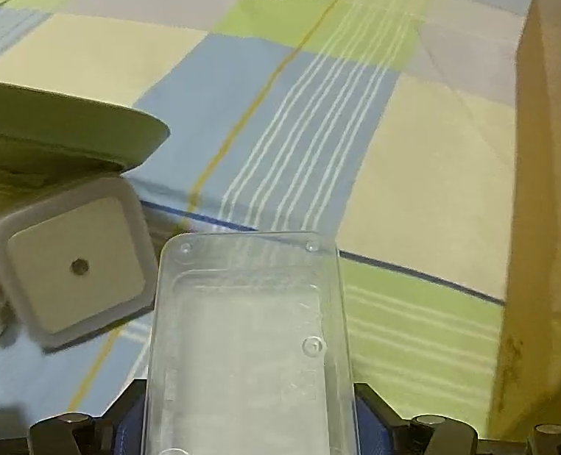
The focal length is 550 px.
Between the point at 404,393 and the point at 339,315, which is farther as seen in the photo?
the point at 404,393

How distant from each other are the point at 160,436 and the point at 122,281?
11.5 centimetres

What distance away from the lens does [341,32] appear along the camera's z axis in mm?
397

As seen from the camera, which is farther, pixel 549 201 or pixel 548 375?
pixel 549 201

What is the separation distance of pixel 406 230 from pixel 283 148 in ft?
0.274

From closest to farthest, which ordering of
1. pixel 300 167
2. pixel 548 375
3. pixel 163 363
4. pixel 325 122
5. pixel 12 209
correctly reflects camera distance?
pixel 163 363, pixel 548 375, pixel 12 209, pixel 300 167, pixel 325 122

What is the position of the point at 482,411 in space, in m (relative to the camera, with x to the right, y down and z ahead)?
(0.085, 0.075, 0.209)

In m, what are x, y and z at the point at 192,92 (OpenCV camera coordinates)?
(-0.055, -0.086, 0.338)

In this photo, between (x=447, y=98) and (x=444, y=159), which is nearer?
(x=444, y=159)

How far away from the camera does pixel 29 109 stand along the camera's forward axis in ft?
0.548

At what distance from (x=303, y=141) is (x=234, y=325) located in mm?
193

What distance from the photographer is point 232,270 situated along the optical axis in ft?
0.474

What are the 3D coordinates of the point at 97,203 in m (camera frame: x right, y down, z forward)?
(-0.070, -0.010, 0.203)

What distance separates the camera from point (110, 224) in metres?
0.209

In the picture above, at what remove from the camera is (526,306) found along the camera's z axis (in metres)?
0.201

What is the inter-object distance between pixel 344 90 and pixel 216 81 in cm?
8.2

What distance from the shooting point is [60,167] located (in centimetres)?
20.5

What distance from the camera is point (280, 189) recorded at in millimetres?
285

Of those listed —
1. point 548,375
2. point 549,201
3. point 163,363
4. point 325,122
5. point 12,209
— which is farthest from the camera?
point 325,122

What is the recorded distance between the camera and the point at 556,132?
22.0cm

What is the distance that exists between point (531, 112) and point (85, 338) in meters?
0.266

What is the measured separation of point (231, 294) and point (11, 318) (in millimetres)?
140

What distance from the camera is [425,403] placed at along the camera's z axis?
21.1cm
